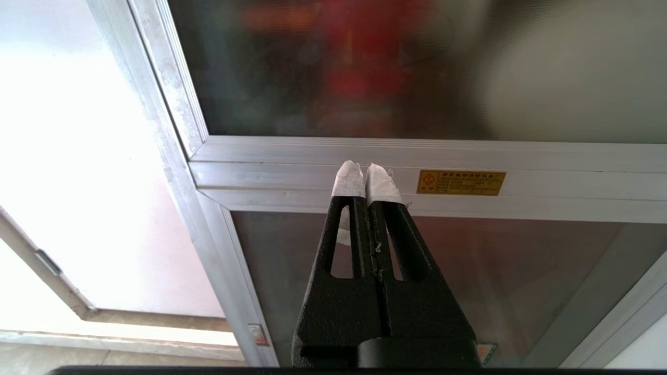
Looking at this photo, what's the depth of the small red tag seen at (x=256, y=334)?
Answer: 646 mm
Report the depth value at the point at (x=19, y=30).
Answer: 537 mm
Could you tell me how far apart the point at (x=33, y=327) and the small red tag seen at (x=256, y=334) really are?
Answer: 1050 mm
Does the camera see the point at (x=455, y=109) from a shorter distance than the point at (x=617, y=360)?
Answer: yes
Which one is farther, camera-wise: the point at (x=535, y=182) or the point at (x=57, y=86)?
Answer: the point at (x=57, y=86)
